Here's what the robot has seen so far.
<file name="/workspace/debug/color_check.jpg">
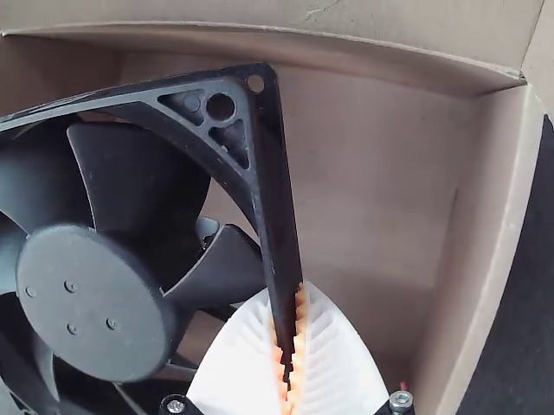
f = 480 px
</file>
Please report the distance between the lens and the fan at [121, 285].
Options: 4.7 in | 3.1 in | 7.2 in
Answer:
4.7 in
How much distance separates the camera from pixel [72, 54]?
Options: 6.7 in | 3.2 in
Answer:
6.7 in
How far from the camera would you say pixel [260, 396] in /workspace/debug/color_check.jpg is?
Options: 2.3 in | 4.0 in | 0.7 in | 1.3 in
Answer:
4.0 in
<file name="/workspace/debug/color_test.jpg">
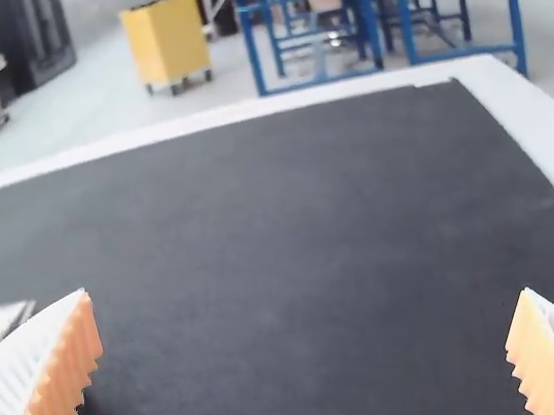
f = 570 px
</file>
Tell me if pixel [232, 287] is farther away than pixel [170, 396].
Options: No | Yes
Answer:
Yes
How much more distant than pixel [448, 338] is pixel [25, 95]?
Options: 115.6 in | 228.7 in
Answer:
228.7 in
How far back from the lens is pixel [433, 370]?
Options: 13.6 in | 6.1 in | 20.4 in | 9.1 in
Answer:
13.6 in
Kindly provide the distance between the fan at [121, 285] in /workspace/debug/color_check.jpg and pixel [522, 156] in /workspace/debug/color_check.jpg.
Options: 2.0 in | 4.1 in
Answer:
4.1 in
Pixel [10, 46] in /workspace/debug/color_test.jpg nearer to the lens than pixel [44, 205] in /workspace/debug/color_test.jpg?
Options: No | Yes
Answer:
No
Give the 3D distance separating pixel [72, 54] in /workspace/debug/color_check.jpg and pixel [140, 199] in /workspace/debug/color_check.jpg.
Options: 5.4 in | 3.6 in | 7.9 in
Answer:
3.6 in
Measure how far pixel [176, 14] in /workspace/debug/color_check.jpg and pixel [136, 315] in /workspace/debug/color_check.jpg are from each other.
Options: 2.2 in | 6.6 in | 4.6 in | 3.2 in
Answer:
3.2 in
